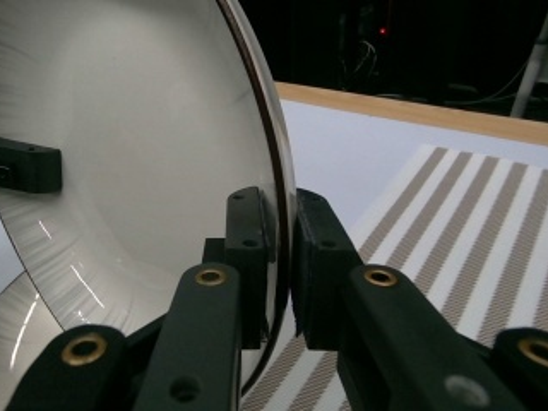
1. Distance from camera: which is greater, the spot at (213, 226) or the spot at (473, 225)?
I think the spot at (473, 225).
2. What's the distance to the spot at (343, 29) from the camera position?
154.9 centimetres.
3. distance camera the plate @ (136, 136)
Its depth is about 15.1 centimetres.
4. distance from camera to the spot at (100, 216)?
Looks like 17.4 centimetres.
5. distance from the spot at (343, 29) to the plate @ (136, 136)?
It comes to 159.5 centimetres.
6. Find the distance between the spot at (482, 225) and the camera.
The depth is 30.0 centimetres.
